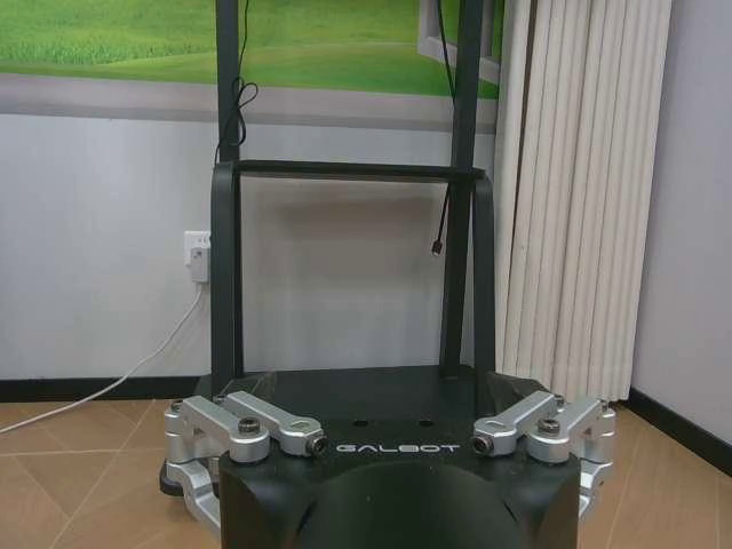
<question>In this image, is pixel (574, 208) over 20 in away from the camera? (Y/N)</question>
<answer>Y.</answer>
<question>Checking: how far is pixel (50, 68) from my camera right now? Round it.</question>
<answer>99 cm.</answer>
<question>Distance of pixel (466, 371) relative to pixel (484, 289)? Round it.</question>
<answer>33 cm.</answer>
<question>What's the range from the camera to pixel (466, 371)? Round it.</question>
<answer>116 cm.</answer>
